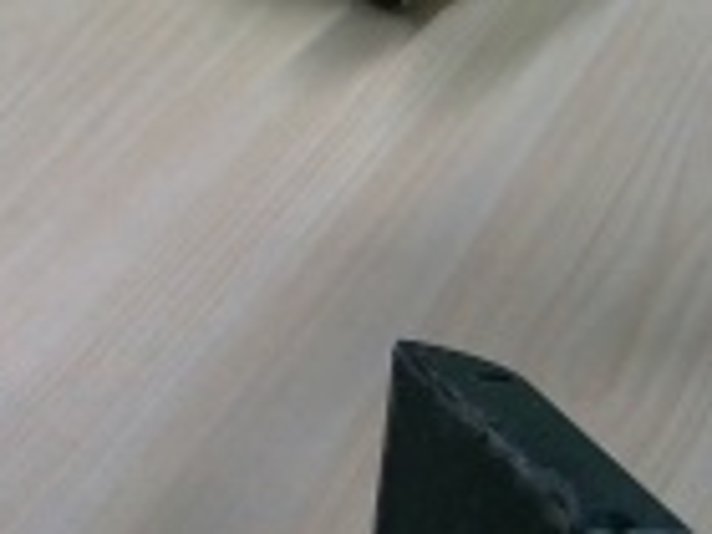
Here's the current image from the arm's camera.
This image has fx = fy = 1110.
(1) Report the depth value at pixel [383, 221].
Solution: 263 mm
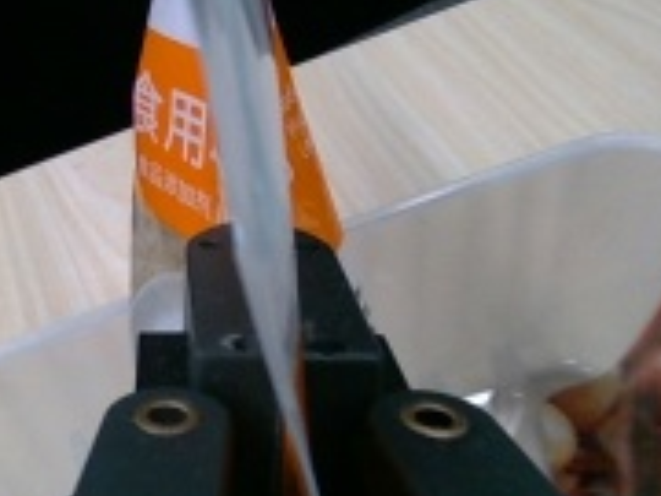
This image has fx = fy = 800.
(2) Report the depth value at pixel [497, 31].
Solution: 398 mm
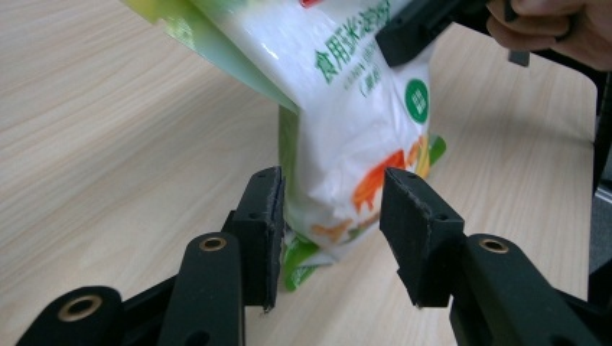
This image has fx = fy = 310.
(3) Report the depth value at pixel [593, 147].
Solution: 279 mm
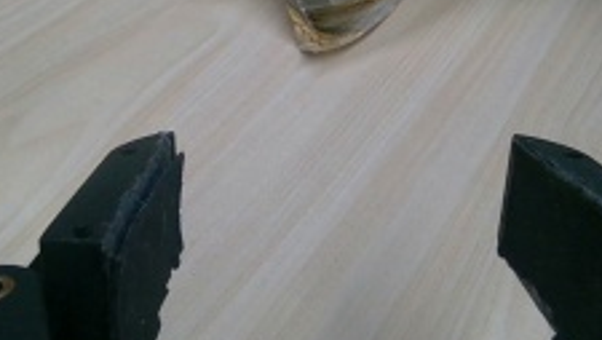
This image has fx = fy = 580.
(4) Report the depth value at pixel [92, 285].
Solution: 70 mm
